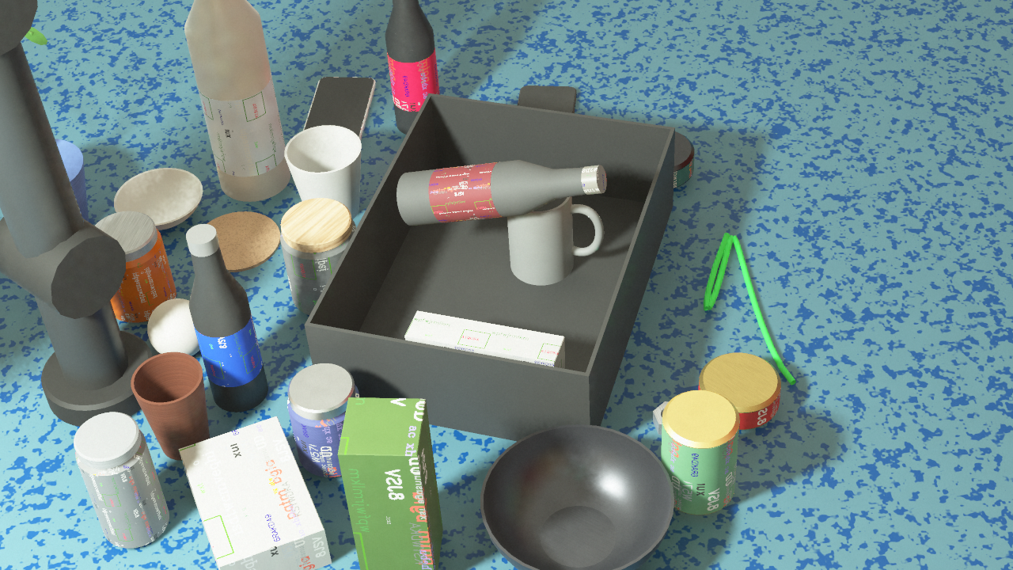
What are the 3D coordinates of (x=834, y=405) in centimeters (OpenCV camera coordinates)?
(34.4, 12.7, 165.0)

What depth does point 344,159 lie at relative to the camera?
1.904 meters

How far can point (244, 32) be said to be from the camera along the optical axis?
178.3 centimetres

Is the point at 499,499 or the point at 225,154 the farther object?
the point at 225,154

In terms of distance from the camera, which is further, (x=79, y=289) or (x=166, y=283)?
(x=166, y=283)

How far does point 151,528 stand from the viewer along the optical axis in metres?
1.550

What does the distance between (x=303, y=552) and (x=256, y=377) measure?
9.31 inches

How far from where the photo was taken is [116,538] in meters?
1.549

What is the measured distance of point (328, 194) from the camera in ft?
6.066

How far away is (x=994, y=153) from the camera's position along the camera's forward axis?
1929 millimetres

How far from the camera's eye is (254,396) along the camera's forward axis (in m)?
1.682

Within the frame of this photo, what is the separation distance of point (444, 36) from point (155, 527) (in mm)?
887

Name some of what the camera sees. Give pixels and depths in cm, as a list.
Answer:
- coaster [246, 239]: 188.2 cm
- mug [548, 241]: 175.5 cm

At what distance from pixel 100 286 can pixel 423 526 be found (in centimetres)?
42.0

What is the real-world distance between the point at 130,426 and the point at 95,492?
0.242ft

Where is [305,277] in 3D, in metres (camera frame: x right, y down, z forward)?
(-0.222, -0.008, 1.736)

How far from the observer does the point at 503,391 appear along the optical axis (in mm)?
1589

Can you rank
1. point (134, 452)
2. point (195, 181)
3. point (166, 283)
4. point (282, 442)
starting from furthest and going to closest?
point (195, 181) > point (166, 283) > point (282, 442) > point (134, 452)
